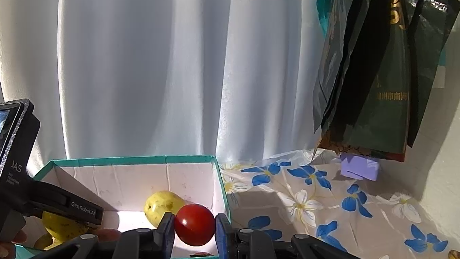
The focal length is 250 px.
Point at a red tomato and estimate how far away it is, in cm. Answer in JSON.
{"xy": [194, 220], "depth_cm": 12.8}
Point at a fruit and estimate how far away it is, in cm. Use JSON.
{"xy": [162, 202], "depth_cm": 37.8}
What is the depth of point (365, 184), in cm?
47.5
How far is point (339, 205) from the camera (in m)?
0.424
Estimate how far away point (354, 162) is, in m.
0.396
